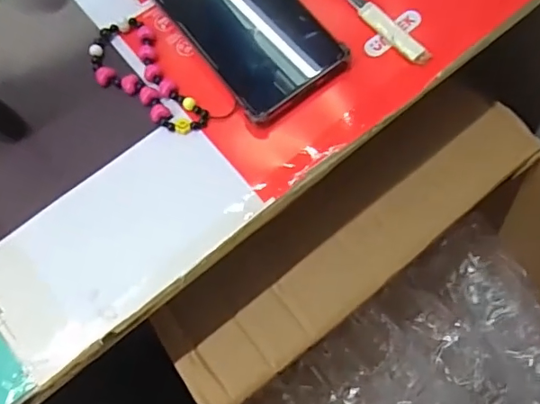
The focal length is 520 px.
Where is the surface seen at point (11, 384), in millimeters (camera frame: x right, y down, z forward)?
(-142, 100, 289)

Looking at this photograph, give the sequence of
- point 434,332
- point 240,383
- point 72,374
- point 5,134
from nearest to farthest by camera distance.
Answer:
point 72,374 → point 5,134 → point 240,383 → point 434,332

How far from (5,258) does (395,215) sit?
0.931 feet

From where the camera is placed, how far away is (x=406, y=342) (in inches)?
25.04

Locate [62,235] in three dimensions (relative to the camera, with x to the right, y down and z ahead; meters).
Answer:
(-0.121, 0.020, 0.309)

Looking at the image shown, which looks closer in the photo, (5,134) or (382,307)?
(5,134)

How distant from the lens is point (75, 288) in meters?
0.303

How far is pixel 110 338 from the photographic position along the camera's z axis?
0.296m

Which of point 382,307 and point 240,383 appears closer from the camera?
point 240,383

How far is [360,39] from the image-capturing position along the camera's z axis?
0.346 meters

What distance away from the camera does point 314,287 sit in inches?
16.13

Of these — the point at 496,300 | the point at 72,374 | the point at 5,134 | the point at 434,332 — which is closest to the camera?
the point at 72,374

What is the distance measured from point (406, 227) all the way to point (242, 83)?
17.6cm

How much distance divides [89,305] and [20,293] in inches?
1.61

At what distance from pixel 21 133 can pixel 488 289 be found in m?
0.490

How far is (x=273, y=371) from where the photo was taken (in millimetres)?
388

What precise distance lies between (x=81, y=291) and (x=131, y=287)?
0.029 m

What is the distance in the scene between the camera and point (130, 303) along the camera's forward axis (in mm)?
299

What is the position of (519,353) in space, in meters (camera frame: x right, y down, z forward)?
(0.283, 0.171, 0.564)

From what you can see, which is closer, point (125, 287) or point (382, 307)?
point (125, 287)

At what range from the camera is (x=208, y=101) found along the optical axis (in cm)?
33.6

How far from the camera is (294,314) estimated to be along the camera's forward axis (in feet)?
1.317

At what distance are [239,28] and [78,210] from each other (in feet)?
0.555
